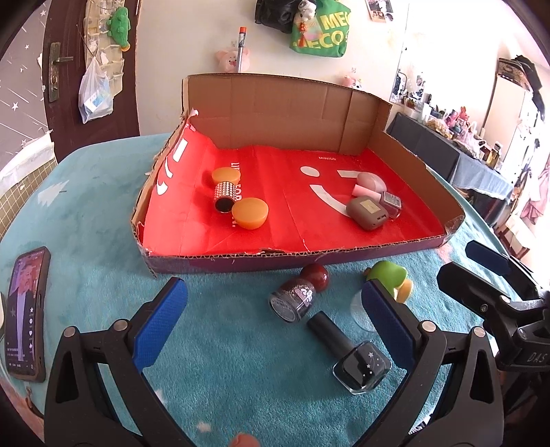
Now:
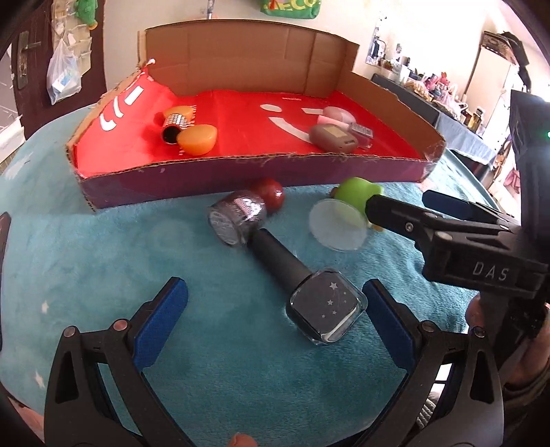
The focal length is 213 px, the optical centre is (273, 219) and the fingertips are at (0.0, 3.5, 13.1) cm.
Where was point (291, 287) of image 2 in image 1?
[341, 355]
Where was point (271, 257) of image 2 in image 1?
[325, 333]
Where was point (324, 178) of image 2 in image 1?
[360, 258]
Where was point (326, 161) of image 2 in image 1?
[364, 251]
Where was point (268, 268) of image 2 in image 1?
[320, 339]
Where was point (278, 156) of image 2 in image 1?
[329, 253]
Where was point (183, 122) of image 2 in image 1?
[235, 192]
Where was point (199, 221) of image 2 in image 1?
[259, 299]
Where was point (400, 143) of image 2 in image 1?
[426, 211]
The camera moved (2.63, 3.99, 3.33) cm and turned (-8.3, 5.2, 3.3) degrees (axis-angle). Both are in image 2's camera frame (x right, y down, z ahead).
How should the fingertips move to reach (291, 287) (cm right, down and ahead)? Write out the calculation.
Match in image 1: (341, 355)
Lens distortion: too large to triangulate
Depth: about 10.5 cm
Right of the camera = (x - centre x) * depth / focal length = (291 - 273) * 10.5 / 213 = 0.9 cm
Down from the camera = (y - centre y) * depth / focal length = (287 - 219) * 10.5 / 213 = 3.4 cm
From the fingertips = (right, down, depth) - fingertips = (0.9, 3.4, 10.5) - (0.0, 3.5, 13.1) = (0.9, -0.1, -2.6) cm
Is that point where the fingertips would close? yes
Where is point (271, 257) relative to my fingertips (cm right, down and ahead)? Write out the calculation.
Match in image 1: (325, 333)
Lens distortion: too large to triangulate
Depth: about 11.7 cm
Right of the camera = (x - centre x) * depth / focal length = (271 - 273) * 11.7 / 213 = -0.1 cm
Down from the camera = (y - centre y) * depth / focal length = (257 - 219) * 11.7 / 213 = 2.1 cm
From the fingertips = (right, down, depth) - fingertips = (-0.1, 2.1, 11.7) - (0.0, 3.5, 13.1) = (-0.1, -1.4, -1.4) cm
Is that point where the fingertips would close? maybe
